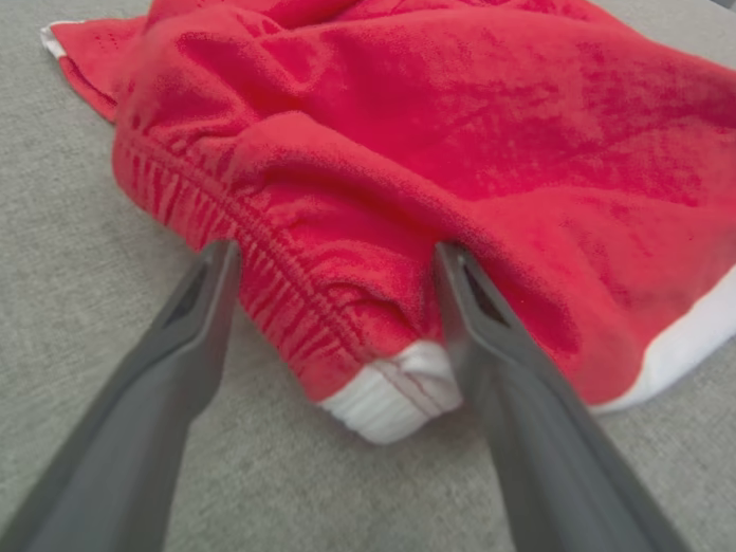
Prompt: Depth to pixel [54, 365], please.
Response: Approx. 11.6 centimeters.

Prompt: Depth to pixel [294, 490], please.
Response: Approx. 11.3 centimeters.

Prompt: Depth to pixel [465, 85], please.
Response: Approx. 12.9 centimeters.

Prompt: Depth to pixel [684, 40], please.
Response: Approx. 31.5 centimeters.

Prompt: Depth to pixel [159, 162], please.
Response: Approx. 11.5 centimeters.

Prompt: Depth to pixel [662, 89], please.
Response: Approx. 14.5 centimeters.

